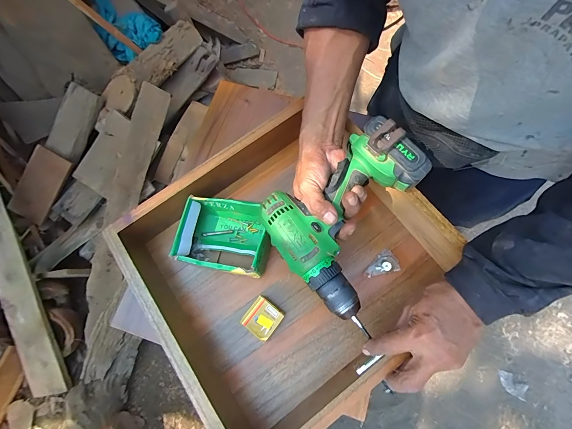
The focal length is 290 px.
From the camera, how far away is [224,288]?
460mm

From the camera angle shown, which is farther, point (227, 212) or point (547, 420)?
point (547, 420)

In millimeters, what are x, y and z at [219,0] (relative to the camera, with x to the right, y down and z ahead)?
(-361, -1167, 1610)

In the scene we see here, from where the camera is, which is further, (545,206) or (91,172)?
(91,172)

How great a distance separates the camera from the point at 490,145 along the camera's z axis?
1.301 feet

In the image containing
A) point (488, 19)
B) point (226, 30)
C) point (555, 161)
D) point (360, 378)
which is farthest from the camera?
point (226, 30)

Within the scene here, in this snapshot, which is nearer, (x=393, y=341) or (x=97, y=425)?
(x=393, y=341)

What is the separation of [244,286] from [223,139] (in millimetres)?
283

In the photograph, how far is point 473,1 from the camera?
244 mm

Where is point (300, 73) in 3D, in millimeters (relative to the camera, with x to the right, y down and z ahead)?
(72, -697, 1453)

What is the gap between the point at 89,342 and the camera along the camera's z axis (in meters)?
1.075

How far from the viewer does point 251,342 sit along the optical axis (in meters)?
0.436

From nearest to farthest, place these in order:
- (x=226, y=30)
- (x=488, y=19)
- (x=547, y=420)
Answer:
(x=488, y=19), (x=547, y=420), (x=226, y=30)

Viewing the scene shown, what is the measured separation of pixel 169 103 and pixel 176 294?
0.869 m

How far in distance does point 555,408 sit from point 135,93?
6.032 ft

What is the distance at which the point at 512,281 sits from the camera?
284mm

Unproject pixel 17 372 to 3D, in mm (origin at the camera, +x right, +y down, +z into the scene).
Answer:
(-1098, 645, 1206)

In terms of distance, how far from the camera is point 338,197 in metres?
0.369

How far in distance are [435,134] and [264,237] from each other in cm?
28.8

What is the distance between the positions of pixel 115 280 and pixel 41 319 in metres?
0.329

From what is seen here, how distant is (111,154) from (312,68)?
40.15 inches

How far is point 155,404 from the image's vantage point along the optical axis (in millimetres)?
1144

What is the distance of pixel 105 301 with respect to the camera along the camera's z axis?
1092mm
